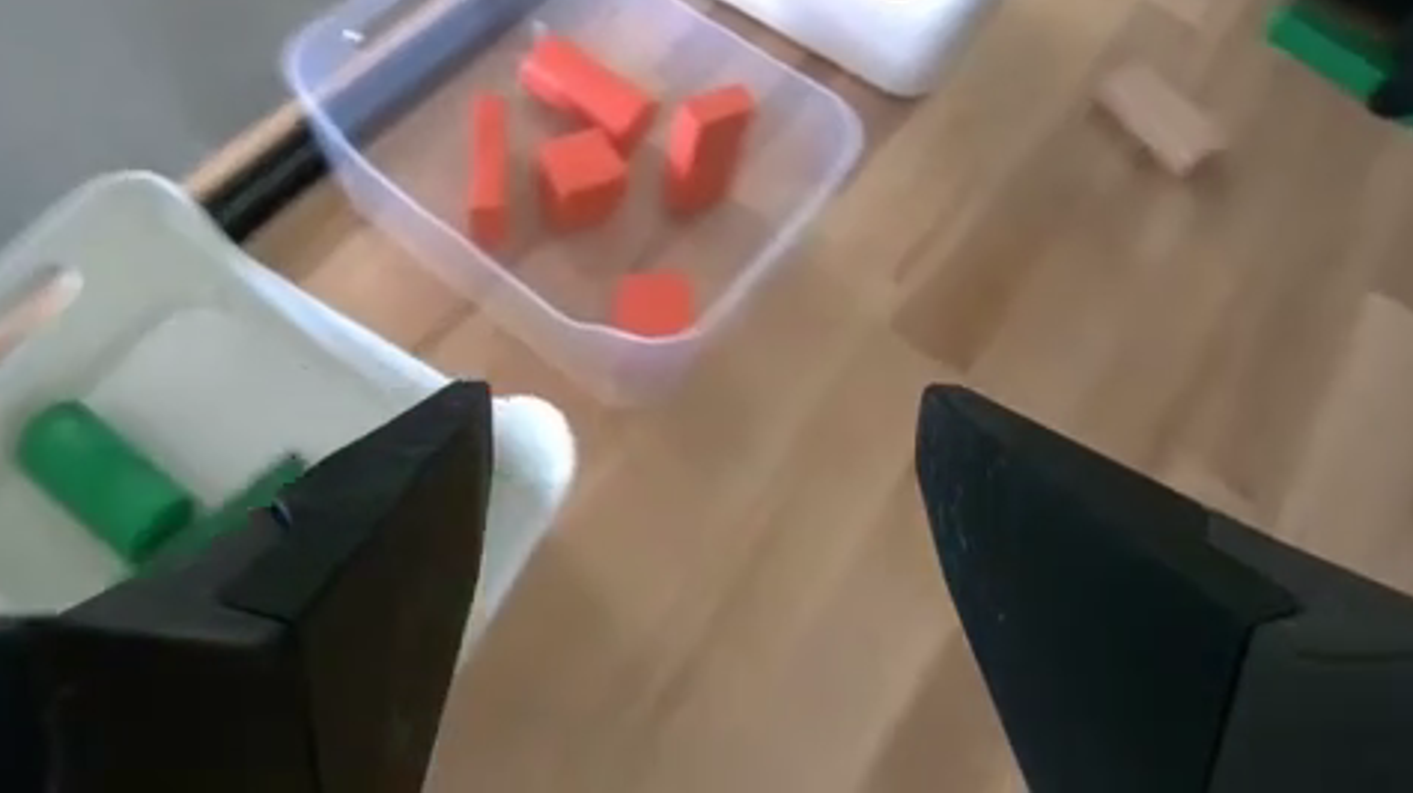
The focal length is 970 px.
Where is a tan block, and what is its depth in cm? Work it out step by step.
Pixel: (1155, 114)
Opposite edges: (1115, 72), (1204, 160)
Span in the image = sqrt((1204 - 1115)**2 + (160 - 72)**2) = 125 px
Actual span ~ 6.5 cm
Depth = focal length * actual span / span in the image = 970 * 6.5 / 125 = 50.4 cm
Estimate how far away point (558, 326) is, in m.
0.36
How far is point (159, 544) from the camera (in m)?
0.33
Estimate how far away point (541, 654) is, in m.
0.34
